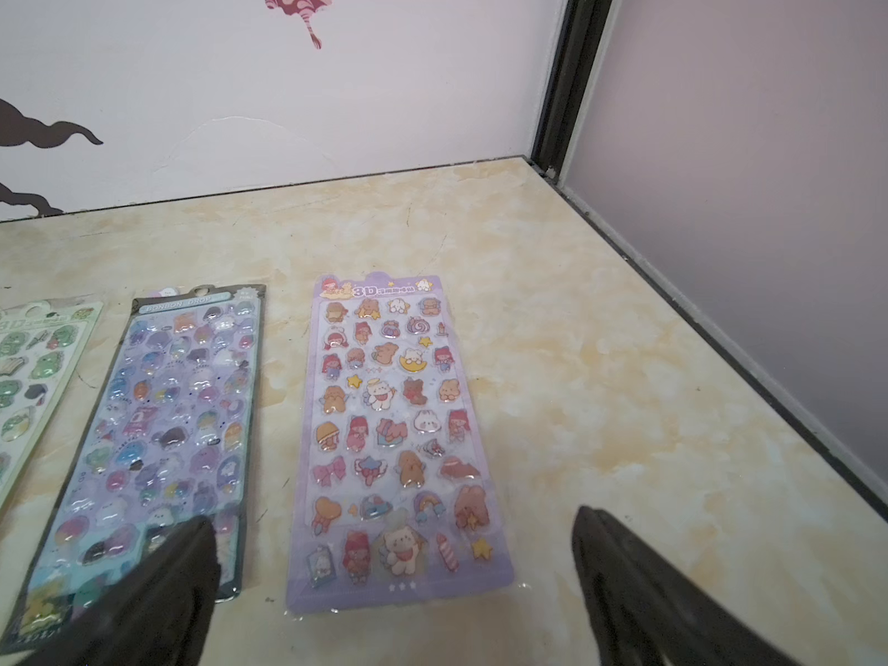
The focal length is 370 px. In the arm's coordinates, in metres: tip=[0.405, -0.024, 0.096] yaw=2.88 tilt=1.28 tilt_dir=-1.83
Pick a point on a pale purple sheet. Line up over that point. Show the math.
Pale purple sheet: at (391, 439)
Going straight down, the gripper lands at: (407, 617)
Gap right in the picture: about -0.008 m
Gap up in the picture: about 0.072 m
Picture right, in the arm's axes = (cos(yaw), sin(yaw)) = (cos(2.88), sin(2.88)) = (-0.966, 0.259)
Picture up, in the arm's axes = (-sin(yaw), cos(yaw)) = (-0.259, -0.966)
Move = gap right * picture right + gap up * picture up = -0.008 * (-0.966, 0.259) + 0.072 * (-0.259, -0.966) = (-0.011, -0.072) m
Target = tip + move = (0.405, -0.024) + (-0.011, -0.072) = (0.394, -0.096) m
Length of the move = sqrt((-0.011)^2 + (-0.072)^2) = 0.073 m
Lined up before moving (within 0.02 m)? 0.073 >= 0.02, so no
